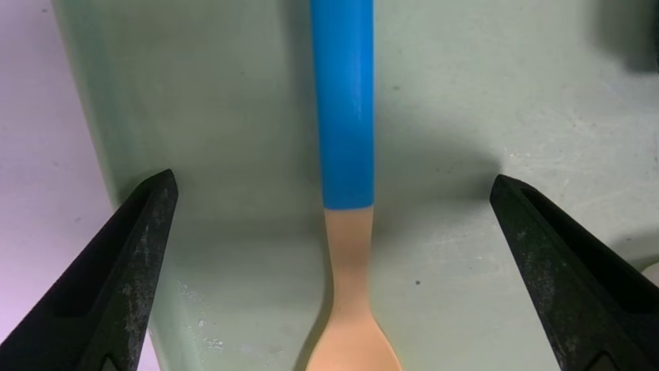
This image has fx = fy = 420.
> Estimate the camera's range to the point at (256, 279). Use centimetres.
13.7 centimetres
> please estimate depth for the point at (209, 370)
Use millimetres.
149 millimetres
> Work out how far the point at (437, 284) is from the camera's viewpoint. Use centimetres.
14.2 centimetres
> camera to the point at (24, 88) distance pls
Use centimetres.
11.3 centimetres
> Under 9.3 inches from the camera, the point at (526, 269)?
yes
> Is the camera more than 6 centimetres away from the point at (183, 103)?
yes
